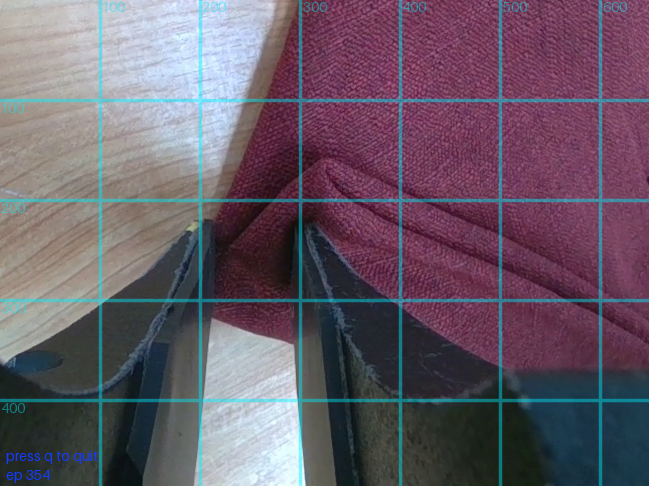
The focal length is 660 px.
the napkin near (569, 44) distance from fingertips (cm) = 10.7
